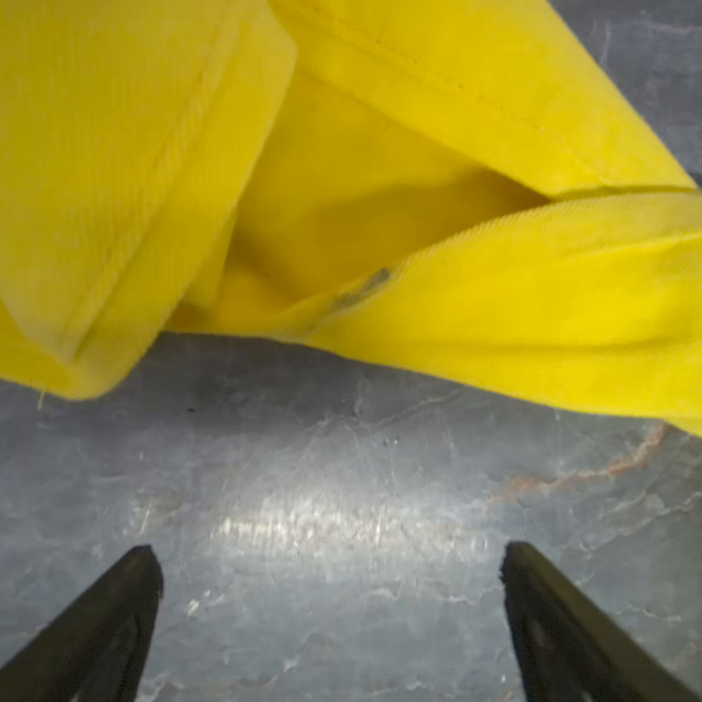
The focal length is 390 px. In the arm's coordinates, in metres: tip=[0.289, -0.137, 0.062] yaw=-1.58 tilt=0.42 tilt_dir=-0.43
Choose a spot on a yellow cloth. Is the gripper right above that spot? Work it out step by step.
Yellow cloth: at (376, 181)
Going straight down, the gripper lands at: (296, 482)
Offset right in the image ≈ 0.026 m
Offset up in the image ≈ 0.098 m
Image right, in the arm's axes = (cos(yaw), sin(yaw)) = (cos(-1.58), sin(-1.58)) = (-0.009, -1.000)
Image up, in the arm's axes = (-sin(yaw), cos(yaw)) = (1.000, -0.009)
Move = offset right * image right + offset up * image up = 0.026 * (-0.009, -1.000) + 0.098 * (1.000, -0.009) = (0.098, -0.027) m
Target = tip + move = (0.289, -0.137) + (0.098, -0.027) = (0.387, -0.164) m
Distance to move = sqrt(0.098^2 + (-0.027)^2) = 0.102 m
Lined up (within 0.02 m)? 0.102 >= 0.02, so no
